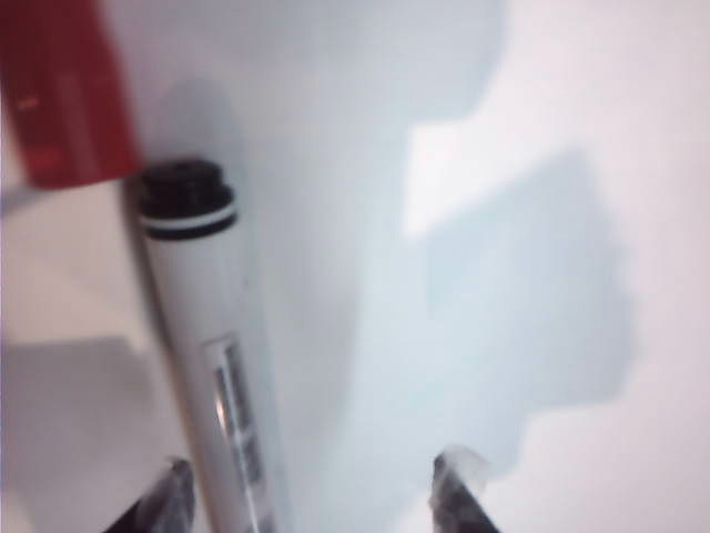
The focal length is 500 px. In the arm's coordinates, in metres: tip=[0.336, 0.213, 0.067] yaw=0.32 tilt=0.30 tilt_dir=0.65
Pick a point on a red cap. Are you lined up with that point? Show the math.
Red cap: at (66, 100)
Going straight down, the gripper lands at: (293, 372)
Offset right in the picture ≈ -0.031 m
Offset up in the picture ≈ 0.064 m
Picture right, in the arm's axes = (cos(yaw), sin(yaw)) = (cos(0.32), sin(0.32)) = (0.949, 0.315)
Picture up, in the arm's axes = (-sin(yaw), cos(yaw)) = (-0.315, 0.949)
Move = offset right × picture right + offset up × picture up = -0.031 × (0.949, 0.315) + 0.064 × (-0.315, 0.949) = (-0.050, 0.051) m
Target = tip + move = (0.336, 0.213) + (-0.050, 0.051) = (0.286, 0.264) m
Length of the move = √((-0.050)² + 0.051²) = 0.071 m
Lined up (within 0.02 m)? 0.071 ≥ 0.02, so no
